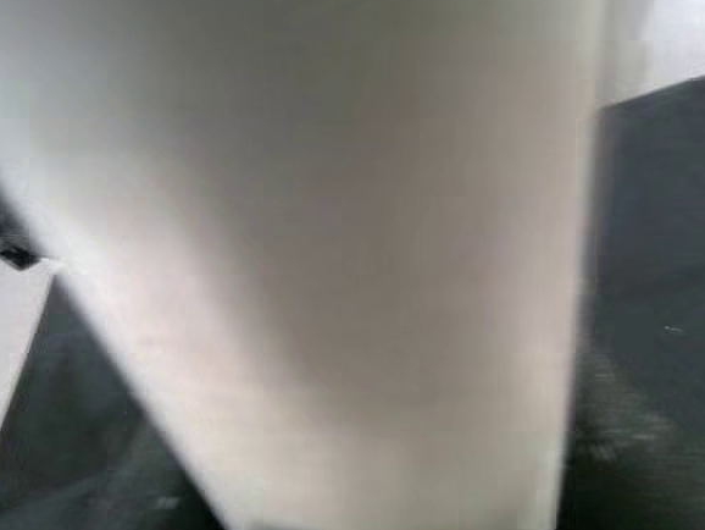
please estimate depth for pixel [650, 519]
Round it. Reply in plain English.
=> The estimated depth of pixel [650, 519] from the camera is 0.06 metres.
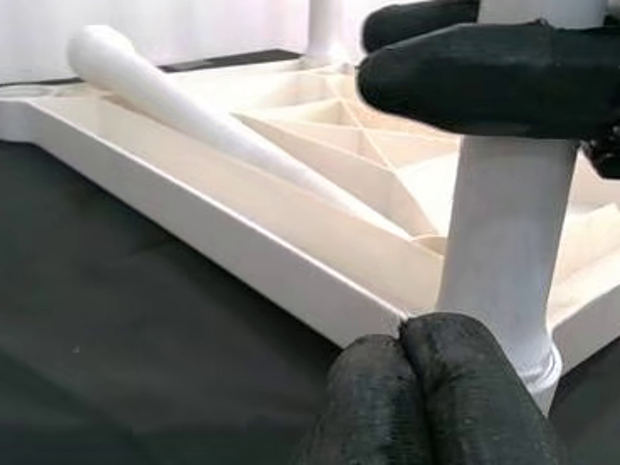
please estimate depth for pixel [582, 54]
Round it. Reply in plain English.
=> The estimated depth of pixel [582, 54] from the camera is 0.16 metres.
